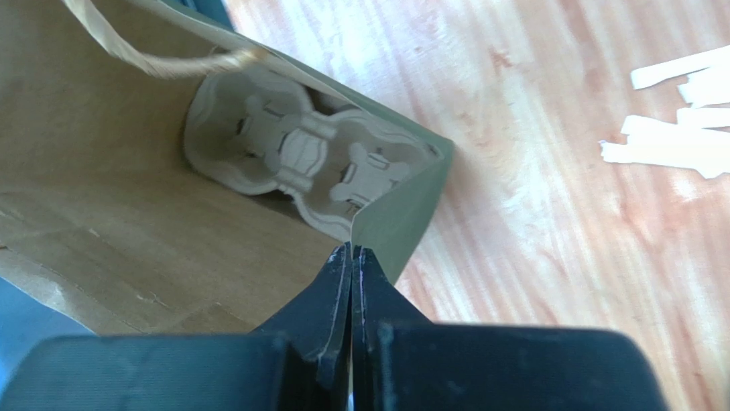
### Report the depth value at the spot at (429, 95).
375 millimetres

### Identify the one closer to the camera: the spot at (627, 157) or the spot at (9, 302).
the spot at (627, 157)

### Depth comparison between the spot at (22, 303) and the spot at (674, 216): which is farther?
the spot at (22, 303)

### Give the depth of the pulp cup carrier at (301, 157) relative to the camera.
388 millimetres

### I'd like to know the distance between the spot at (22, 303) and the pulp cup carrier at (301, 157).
403 millimetres

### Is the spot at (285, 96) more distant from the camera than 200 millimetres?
yes

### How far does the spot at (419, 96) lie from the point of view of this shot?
376 millimetres

